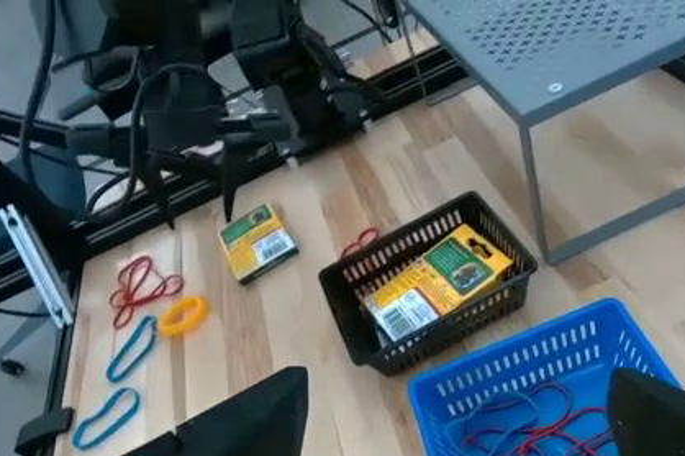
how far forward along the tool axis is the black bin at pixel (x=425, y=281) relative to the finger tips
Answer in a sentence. The remaining forward travel before the fingers are even with the black bin at pixel (x=425, y=281) is 0.326 metres.
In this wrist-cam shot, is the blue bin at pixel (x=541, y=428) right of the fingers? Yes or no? Yes.
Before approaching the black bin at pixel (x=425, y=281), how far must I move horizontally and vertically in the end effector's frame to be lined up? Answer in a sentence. The sideways and vertical offset from the gripper's axis to the black bin at pixel (x=425, y=281) is 0.003 metres right and 0.088 metres down.
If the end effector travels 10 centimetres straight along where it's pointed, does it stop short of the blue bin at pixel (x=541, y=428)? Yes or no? Yes.
